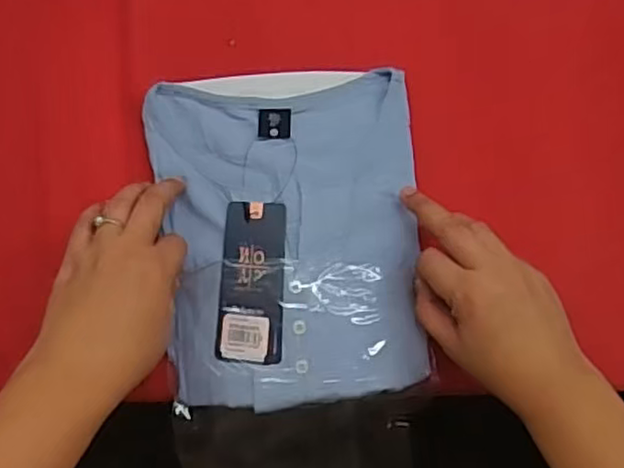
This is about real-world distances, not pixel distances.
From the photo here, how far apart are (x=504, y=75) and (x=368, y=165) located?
0.18 m

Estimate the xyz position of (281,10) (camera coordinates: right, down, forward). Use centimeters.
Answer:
(-2.6, -19.1, 56.1)

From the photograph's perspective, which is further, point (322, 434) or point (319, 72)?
point (319, 72)

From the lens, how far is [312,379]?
483 mm

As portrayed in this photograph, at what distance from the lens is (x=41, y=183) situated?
0.51 metres

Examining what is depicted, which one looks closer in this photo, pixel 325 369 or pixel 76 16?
pixel 325 369

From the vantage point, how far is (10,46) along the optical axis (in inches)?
20.52

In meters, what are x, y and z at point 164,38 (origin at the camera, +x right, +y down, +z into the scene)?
(-0.123, -0.164, 0.545)

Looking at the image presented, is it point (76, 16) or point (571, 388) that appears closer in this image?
point (571, 388)

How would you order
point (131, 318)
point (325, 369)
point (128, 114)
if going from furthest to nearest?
point (128, 114), point (325, 369), point (131, 318)

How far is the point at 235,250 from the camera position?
50.0 centimetres

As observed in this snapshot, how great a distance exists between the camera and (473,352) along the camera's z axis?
45.7cm

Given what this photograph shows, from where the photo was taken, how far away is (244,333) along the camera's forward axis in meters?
0.49

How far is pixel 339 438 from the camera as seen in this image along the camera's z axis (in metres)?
0.50

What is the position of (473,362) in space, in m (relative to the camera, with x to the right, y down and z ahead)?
(0.111, 0.089, 0.459)

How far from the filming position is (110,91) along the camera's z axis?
53.2 cm

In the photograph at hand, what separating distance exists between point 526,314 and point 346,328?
0.13 meters

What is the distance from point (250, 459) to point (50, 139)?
298mm

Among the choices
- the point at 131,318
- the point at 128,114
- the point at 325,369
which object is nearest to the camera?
the point at 131,318

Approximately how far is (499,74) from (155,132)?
31.6 centimetres

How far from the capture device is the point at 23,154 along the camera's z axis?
20.18 inches

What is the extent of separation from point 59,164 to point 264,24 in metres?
0.21

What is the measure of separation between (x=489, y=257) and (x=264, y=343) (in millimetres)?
173
